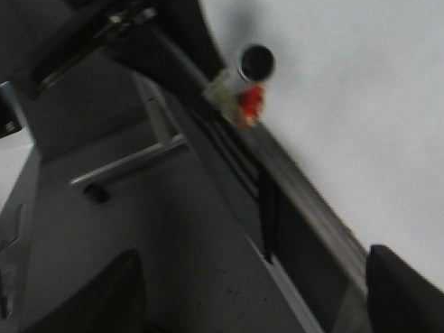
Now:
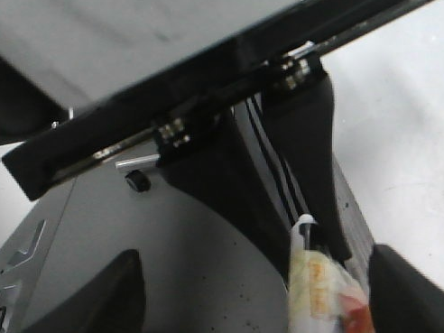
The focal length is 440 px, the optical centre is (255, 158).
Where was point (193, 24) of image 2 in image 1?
moved
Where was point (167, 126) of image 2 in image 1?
moved
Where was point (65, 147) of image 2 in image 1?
moved
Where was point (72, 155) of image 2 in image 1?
moved
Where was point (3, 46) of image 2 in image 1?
moved
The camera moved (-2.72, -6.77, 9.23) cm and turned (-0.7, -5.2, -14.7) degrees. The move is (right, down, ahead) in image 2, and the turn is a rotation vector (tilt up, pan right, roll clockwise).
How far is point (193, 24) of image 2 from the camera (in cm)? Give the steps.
Same point in image 1: it moved, so can't triangulate
Depth ≈ 8.1 cm
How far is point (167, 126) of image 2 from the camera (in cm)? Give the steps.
Same point in image 1: it moved, so can't triangulate
Depth ≈ 13.3 cm
